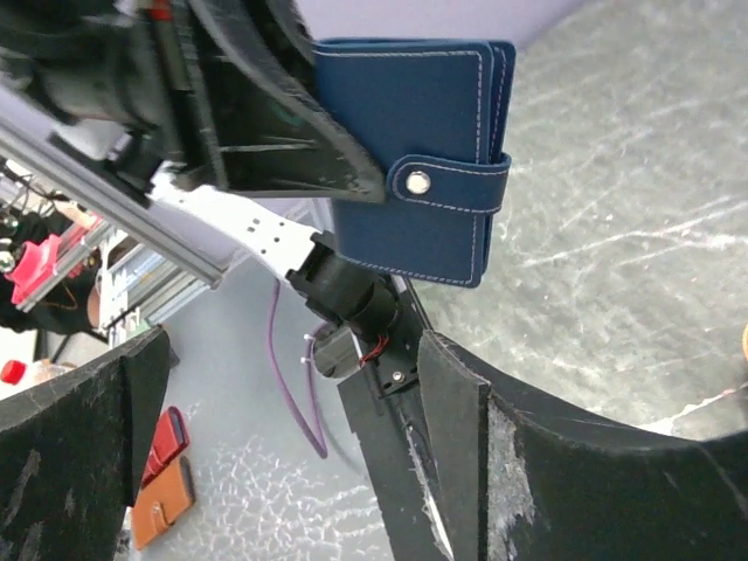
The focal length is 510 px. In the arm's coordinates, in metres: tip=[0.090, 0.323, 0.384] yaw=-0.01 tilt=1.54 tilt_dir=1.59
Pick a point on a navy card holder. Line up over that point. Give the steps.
Navy card holder: at (415, 92)
Where the gripper would land: (584, 546)
Gap right in the picture ≈ 0.049 m (measured parallel to the ground, though from here the point appears left of the landing spot)
Gap up in the picture ≈ 0.093 m
Picture right, in the arm's axes = (cos(yaw), sin(yaw)) = (cos(-0.01), sin(-0.01)) = (1.000, -0.010)
Picture up, in the arm's axes = (-sin(yaw), cos(yaw)) = (0.010, 1.000)
Move = gap right × picture right + gap up × picture up = 0.049 × (1.000, -0.010) + 0.093 × (0.010, 1.000) = (0.050, 0.093) m
Target = tip + move = (0.090, 0.323) + (0.050, 0.093) = (0.140, 0.416) m
Length of the move = √(0.050² + 0.093²) = 0.106 m
Already lined up (within 0.02 m)? 0.106 ≥ 0.02, so no
